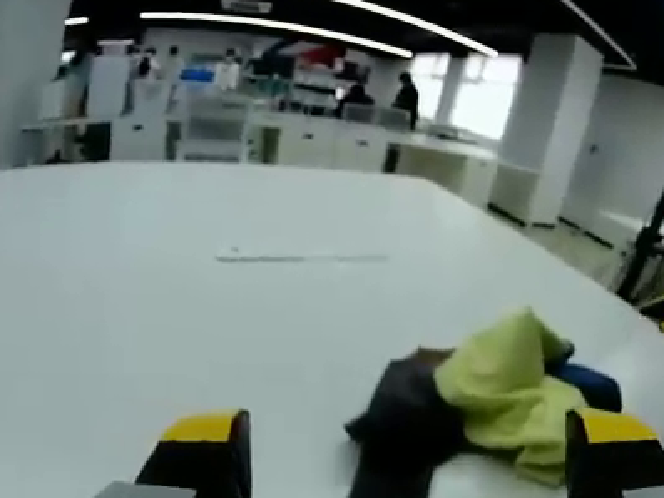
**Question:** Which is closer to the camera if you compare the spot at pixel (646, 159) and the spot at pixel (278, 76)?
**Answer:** The spot at pixel (646, 159).

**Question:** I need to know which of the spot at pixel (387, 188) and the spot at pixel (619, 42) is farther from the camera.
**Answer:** The spot at pixel (619, 42).

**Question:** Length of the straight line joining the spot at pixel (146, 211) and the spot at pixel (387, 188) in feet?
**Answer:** Roughly 2.2 feet.

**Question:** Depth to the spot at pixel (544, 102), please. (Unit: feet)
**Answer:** Roughly 12.0 feet.

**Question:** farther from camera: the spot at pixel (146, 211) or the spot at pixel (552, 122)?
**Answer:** The spot at pixel (552, 122).

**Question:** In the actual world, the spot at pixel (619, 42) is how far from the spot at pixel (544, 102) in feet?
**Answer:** Roughly 4.8 feet.

